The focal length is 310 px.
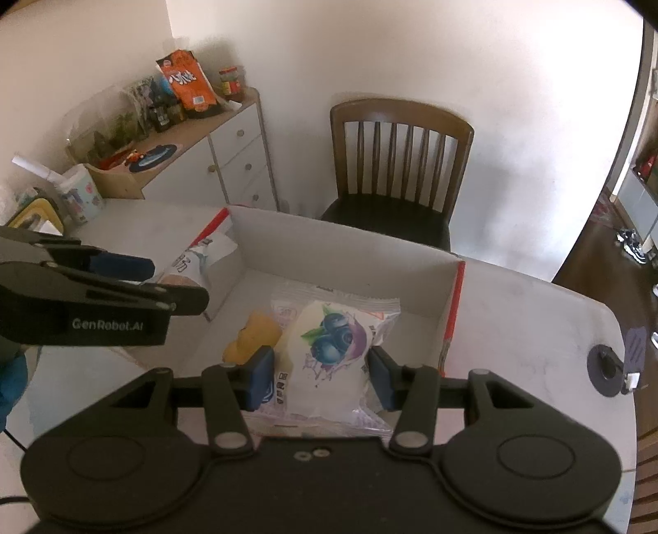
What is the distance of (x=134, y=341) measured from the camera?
117mm

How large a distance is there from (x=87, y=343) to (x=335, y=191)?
115.6cm

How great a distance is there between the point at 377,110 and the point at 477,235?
62.3cm

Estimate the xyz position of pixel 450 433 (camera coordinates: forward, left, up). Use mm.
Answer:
(265, -129, -154)

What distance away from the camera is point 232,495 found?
0.04 metres

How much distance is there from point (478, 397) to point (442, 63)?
94.7 cm

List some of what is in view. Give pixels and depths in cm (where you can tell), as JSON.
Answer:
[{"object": "black round holder", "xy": [605, 366]}, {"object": "blueberry bread packet", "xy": [329, 349], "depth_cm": 13.5}, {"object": "cabinet", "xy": [206, 156], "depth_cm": 78.6}]

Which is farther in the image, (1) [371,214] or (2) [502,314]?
(1) [371,214]

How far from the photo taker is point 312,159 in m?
1.10

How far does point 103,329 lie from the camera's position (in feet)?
0.33

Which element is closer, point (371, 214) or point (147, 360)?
point (147, 360)

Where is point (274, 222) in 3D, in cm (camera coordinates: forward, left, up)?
(33.8, 5.6, 6.7)

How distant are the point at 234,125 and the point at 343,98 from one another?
0.36 metres

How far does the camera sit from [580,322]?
12.80 inches

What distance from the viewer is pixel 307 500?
0.04 meters

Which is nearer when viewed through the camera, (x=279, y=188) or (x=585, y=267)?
(x=279, y=188)

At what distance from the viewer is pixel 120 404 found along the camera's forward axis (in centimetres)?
6.4

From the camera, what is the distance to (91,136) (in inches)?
23.51
